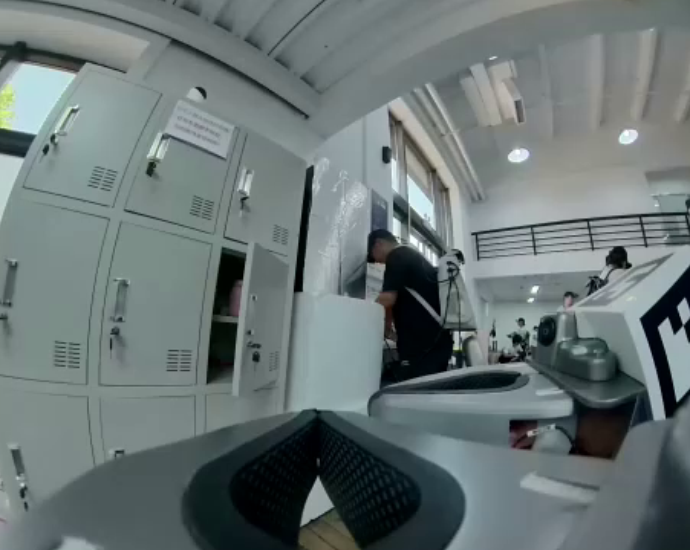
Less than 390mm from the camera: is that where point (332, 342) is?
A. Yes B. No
B
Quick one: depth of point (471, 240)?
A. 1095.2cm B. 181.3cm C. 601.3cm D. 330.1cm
C
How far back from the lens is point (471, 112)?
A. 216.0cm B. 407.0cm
B
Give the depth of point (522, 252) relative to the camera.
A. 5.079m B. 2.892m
A
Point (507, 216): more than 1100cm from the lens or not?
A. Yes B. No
B
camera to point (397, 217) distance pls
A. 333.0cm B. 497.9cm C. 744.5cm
A
